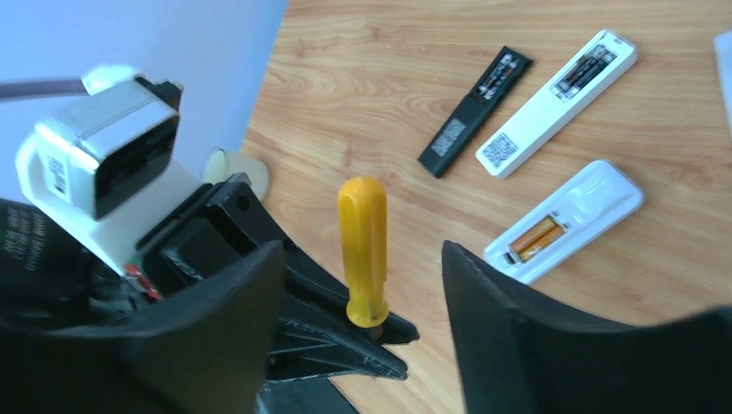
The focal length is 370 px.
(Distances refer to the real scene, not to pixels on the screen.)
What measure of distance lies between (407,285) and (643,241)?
0.230 m

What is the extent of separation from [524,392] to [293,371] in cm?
15.2

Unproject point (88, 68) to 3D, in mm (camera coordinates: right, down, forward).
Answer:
(-447, -223, 598)

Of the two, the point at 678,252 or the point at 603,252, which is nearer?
the point at 678,252

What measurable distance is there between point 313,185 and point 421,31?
26.6cm

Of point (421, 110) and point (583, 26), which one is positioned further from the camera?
point (421, 110)

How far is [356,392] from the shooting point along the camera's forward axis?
0.455 metres

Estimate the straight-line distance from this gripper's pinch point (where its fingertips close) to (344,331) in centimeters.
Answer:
4.6

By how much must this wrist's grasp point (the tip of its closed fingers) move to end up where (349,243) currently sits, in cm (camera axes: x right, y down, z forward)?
(0.1, -0.4, -1.2)

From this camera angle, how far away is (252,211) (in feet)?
0.583

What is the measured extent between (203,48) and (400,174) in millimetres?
493

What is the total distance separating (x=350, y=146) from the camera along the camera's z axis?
0.532m

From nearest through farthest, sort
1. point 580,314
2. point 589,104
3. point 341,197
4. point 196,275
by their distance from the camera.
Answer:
point 580,314 < point 341,197 < point 196,275 < point 589,104

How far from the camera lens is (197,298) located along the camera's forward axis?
0.089 meters

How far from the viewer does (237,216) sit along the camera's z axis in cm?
17.1

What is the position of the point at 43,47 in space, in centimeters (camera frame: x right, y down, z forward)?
(-48.3, -23.9, 55.6)

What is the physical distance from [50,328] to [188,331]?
0.574 ft

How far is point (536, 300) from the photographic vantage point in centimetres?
8.4

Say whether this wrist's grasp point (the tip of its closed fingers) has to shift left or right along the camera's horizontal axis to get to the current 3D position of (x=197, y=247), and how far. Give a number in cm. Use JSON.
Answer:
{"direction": "left", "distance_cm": 6.2}

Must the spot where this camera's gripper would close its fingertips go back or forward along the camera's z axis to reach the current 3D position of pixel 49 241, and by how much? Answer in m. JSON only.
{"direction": "forward", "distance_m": 0.027}

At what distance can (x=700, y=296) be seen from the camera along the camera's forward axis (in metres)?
0.257

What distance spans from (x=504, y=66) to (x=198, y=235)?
0.343 metres

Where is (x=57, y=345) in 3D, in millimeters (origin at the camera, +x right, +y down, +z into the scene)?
(-37, 17, 44)

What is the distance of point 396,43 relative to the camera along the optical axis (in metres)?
0.501

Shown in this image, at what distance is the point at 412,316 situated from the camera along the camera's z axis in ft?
1.370

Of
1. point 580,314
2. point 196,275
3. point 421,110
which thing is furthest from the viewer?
point 421,110

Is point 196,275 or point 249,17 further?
point 249,17
